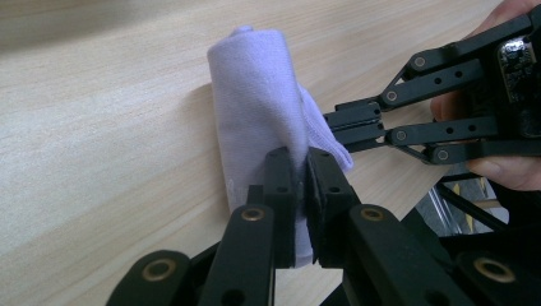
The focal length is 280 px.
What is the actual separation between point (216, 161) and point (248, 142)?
50mm

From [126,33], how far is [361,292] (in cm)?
14.0

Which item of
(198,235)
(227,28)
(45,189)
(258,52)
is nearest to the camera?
(258,52)

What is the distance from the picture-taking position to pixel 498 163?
0.442 feet

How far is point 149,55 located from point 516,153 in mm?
179

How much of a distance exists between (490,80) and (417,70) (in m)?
0.03

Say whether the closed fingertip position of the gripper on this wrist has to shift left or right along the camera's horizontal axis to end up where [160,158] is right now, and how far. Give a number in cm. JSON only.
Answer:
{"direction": "left", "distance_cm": 6.1}

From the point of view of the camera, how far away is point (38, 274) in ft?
0.34

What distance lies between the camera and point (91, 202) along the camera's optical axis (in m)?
0.11

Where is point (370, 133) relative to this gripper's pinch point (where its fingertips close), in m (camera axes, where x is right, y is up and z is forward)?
(0.042, 0.017, 0.030)

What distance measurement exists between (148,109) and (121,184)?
3.6 centimetres

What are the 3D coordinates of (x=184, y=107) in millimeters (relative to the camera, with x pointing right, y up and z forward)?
(-42, 22, 136)

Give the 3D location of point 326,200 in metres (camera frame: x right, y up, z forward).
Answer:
(0.014, -0.012, 0.070)

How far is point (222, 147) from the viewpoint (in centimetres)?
10.0

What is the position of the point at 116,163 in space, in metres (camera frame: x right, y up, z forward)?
(-0.066, -0.005, 0.119)

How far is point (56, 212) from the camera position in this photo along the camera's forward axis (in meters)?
0.11

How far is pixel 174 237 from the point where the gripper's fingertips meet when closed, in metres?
0.07

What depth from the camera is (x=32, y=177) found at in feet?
0.34

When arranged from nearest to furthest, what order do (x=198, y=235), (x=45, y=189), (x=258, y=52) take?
(x=258, y=52) < (x=45, y=189) < (x=198, y=235)

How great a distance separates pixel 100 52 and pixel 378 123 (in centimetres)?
13.6

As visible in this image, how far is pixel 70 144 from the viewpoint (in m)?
0.11

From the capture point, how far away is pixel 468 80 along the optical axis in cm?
13.4

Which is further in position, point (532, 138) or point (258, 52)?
point (532, 138)

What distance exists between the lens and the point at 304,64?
0.581 feet

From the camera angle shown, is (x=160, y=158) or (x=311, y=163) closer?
(x=311, y=163)

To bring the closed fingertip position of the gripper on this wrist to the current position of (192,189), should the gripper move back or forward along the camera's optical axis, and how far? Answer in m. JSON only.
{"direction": "forward", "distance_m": 0.020}

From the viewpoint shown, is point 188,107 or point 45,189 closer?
point 45,189
